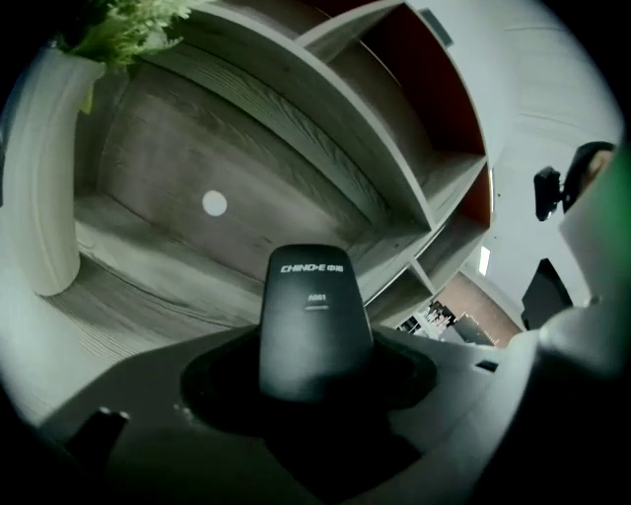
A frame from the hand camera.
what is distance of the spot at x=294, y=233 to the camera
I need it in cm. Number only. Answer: 31.3
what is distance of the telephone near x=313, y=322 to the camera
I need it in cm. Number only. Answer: 7.4
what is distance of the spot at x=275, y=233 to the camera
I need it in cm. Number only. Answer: 30.4
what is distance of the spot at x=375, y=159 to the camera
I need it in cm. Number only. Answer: 17.7
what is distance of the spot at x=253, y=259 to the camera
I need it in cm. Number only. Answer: 32.1
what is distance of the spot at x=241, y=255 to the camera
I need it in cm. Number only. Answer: 30.9
